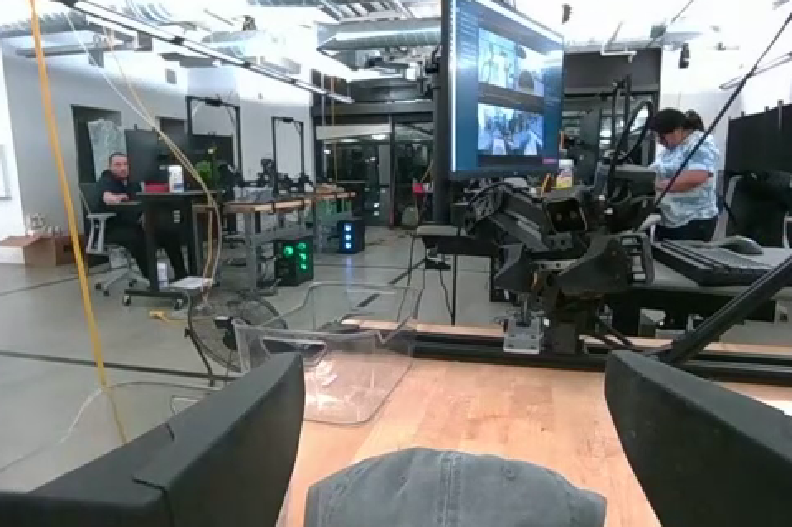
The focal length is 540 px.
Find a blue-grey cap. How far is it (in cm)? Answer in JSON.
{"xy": [448, 504], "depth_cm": 29.9}
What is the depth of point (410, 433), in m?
0.55
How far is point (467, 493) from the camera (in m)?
0.30
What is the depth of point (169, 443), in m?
0.07
